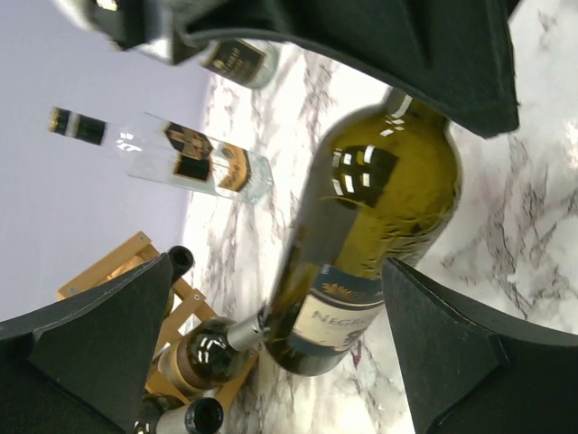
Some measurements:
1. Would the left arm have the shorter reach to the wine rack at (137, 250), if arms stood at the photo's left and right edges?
yes
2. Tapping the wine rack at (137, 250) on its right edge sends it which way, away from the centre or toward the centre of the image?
away from the centre
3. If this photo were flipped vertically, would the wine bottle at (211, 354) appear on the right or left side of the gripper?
left
